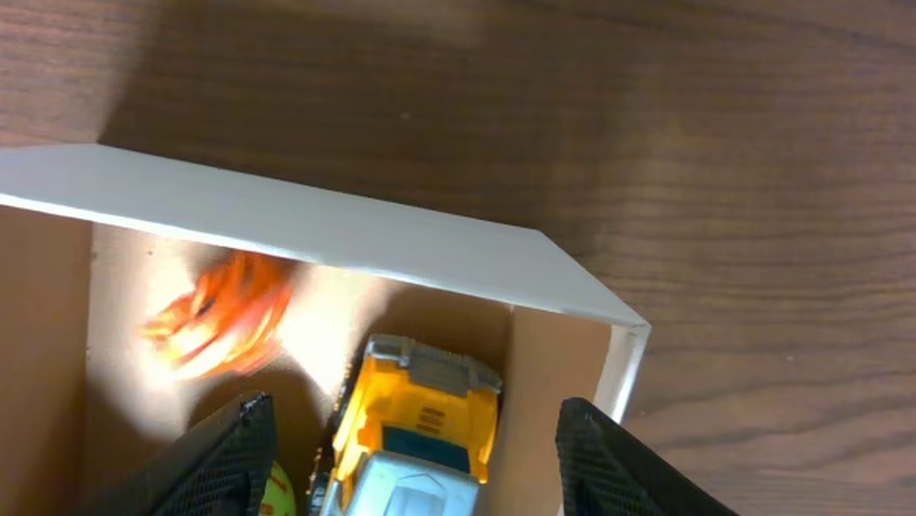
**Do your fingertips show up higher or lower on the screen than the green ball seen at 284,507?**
higher

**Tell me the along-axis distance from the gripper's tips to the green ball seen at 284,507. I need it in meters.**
0.072

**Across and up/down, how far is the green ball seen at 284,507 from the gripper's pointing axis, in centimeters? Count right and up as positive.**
[-5.3, -11.1]

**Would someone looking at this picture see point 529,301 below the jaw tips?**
no

